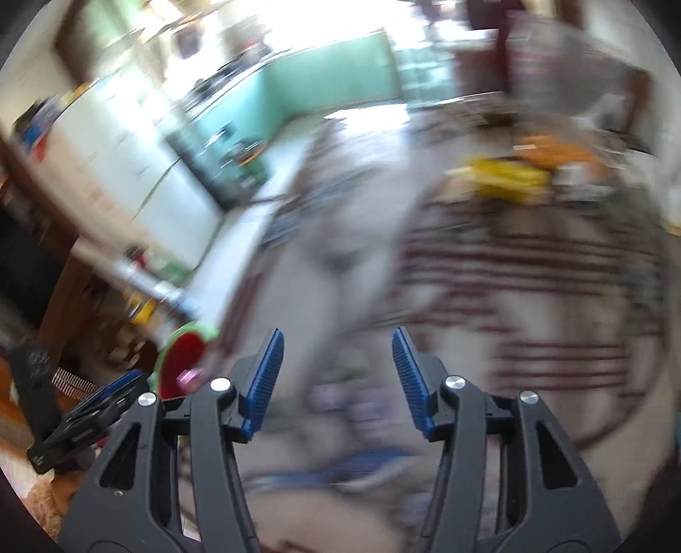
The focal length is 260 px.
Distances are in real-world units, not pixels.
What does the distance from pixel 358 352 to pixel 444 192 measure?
25.2 cm

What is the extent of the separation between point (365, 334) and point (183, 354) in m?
0.459

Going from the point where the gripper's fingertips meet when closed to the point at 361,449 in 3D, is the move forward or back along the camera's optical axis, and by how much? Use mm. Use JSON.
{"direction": "forward", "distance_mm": 85}

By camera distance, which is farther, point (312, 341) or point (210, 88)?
point (210, 88)

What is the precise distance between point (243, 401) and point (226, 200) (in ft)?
6.833

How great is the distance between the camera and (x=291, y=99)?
2383mm

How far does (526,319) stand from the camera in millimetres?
227

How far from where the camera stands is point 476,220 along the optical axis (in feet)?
1.025

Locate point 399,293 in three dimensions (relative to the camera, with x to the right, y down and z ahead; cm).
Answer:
(6.9, 3.0, 29.6)

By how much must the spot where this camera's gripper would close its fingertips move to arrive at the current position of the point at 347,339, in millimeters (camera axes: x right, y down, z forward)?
(8, 45, 156)

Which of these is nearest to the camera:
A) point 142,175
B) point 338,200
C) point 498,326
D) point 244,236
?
point 498,326

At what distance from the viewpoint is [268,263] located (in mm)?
388

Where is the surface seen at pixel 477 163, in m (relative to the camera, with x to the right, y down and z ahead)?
(0.188, -0.141, 0.300)

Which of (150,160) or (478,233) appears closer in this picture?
(478,233)

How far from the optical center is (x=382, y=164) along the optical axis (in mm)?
430

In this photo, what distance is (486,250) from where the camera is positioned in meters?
0.286

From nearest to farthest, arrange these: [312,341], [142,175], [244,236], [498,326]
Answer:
[498,326]
[312,341]
[142,175]
[244,236]

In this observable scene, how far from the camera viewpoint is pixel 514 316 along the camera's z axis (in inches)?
9.21

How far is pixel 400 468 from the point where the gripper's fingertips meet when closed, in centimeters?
18.0

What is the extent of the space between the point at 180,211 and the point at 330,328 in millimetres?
1669

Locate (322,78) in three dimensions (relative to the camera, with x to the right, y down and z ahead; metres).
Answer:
(-0.162, -1.867, 2.113)

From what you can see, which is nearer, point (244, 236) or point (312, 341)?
point (312, 341)

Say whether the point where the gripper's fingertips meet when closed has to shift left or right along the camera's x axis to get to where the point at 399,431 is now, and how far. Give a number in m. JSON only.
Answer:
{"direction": "right", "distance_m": 0.058}

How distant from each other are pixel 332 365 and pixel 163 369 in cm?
45.4

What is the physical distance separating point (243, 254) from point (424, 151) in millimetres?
1395

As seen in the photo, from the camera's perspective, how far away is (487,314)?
9.73 inches

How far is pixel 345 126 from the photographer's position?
548 millimetres
